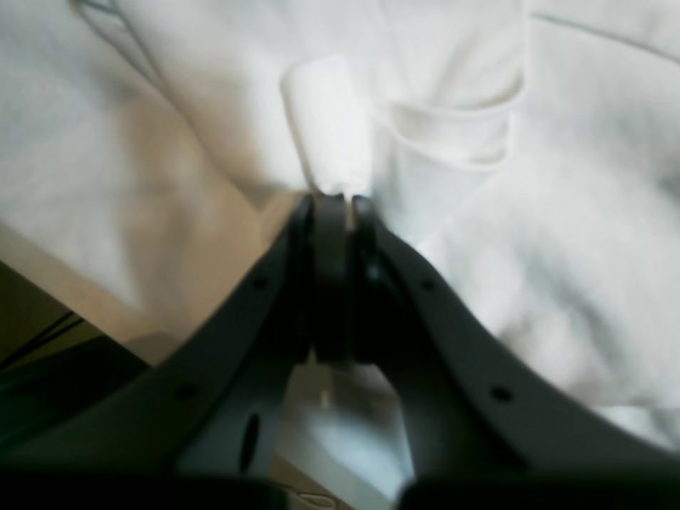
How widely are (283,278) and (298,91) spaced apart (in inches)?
2.31

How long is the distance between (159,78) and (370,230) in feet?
0.269

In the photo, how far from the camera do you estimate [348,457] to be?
0.410 ft

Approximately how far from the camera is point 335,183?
4.43 inches

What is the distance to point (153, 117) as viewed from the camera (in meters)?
0.123

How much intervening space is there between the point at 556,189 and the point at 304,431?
107 mm

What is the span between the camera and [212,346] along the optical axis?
0.217ft

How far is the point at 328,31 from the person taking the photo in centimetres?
11.0

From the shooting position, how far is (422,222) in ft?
0.374

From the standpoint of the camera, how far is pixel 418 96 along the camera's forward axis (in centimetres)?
11.1

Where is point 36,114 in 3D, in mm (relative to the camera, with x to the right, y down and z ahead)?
(-115, -53, 146)

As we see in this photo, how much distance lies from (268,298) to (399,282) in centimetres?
2.8

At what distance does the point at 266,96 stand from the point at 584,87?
0.089 meters

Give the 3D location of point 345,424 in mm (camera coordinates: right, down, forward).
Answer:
(2, 54, 123)

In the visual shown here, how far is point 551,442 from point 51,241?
0.172 m

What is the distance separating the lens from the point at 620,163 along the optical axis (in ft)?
0.359

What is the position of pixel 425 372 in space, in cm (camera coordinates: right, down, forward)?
(1.6, 2.2, 7.1)

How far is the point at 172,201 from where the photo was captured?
0.422 ft
